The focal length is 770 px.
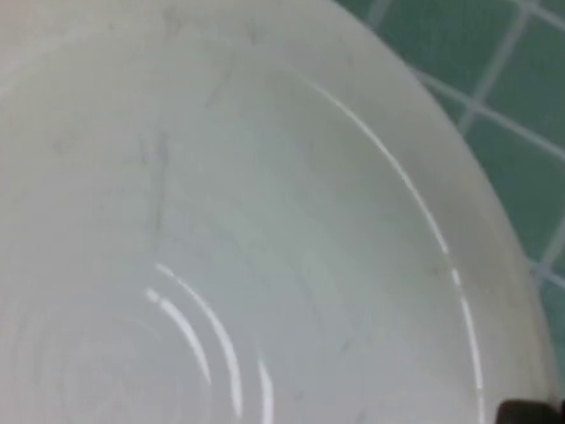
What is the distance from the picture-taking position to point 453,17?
1.032 ft

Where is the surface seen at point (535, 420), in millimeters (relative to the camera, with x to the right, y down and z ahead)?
(34, 28, 105)

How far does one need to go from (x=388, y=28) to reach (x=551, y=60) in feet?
0.21

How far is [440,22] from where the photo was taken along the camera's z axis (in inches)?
12.38

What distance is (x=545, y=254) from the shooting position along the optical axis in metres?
0.30

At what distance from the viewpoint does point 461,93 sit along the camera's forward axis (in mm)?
311

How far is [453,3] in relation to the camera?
31.5cm

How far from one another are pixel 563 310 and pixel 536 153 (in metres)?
0.06

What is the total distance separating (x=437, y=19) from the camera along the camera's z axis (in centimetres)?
31.5

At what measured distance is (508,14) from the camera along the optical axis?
31.3 cm

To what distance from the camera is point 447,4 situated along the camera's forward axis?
1.034 feet

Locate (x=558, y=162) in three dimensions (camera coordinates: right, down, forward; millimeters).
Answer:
(106, -19, 305)

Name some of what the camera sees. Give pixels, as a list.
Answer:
- white plate (167, 273)
